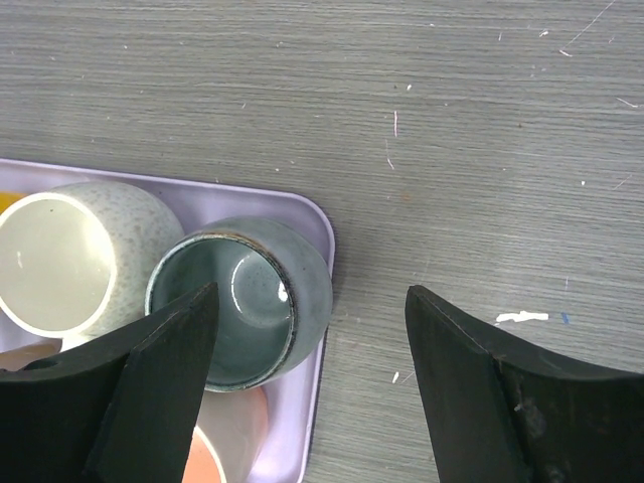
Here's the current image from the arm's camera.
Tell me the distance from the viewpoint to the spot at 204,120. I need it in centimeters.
28.1

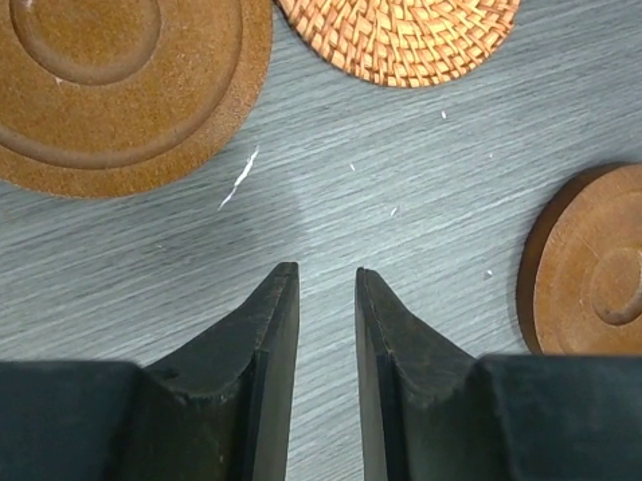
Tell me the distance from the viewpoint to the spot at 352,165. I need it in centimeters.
19.6

